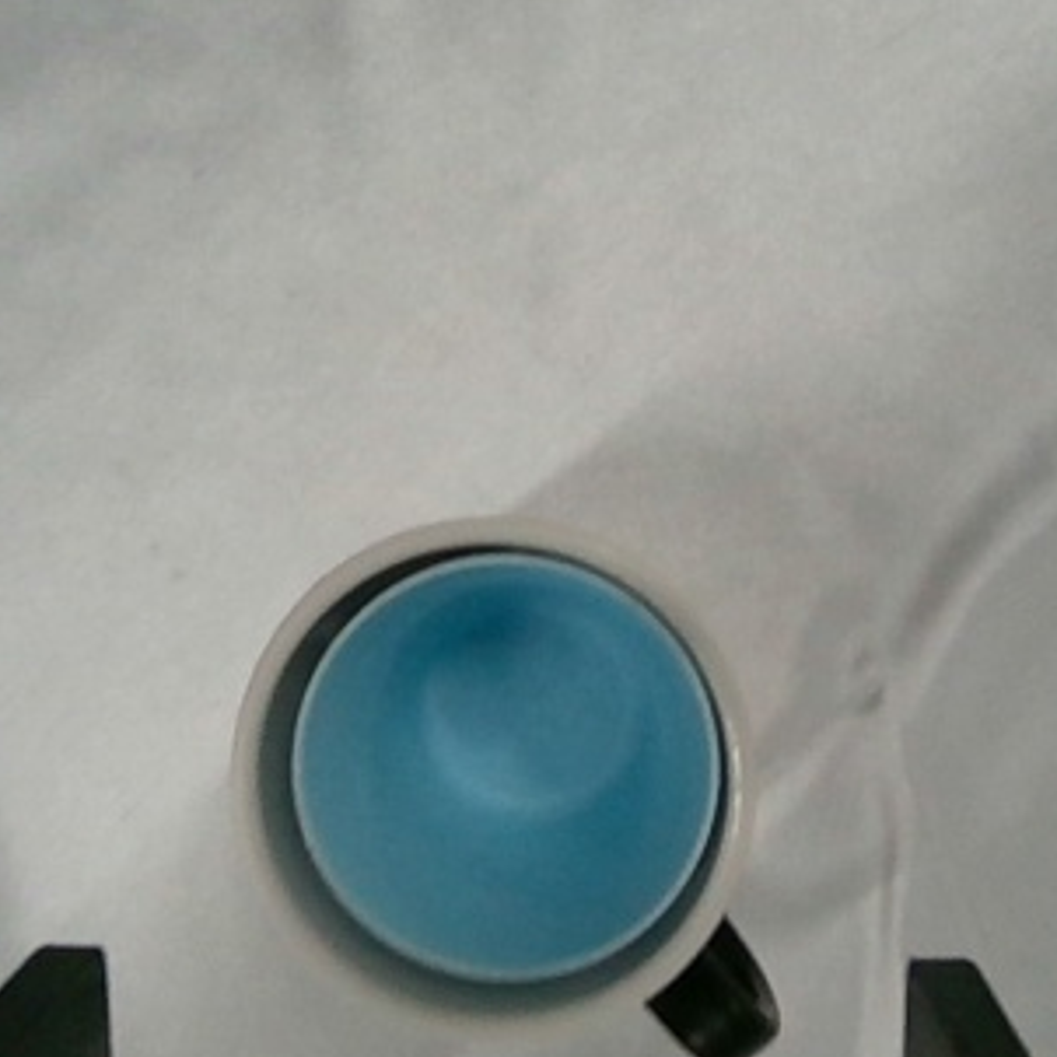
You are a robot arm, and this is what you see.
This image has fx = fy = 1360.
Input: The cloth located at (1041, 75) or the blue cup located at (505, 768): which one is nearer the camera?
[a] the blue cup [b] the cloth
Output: a
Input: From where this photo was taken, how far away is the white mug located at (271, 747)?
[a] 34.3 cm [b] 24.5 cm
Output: b
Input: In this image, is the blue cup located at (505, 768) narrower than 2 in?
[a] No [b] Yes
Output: a
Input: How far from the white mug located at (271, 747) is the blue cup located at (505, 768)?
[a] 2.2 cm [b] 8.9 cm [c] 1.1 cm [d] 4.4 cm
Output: d
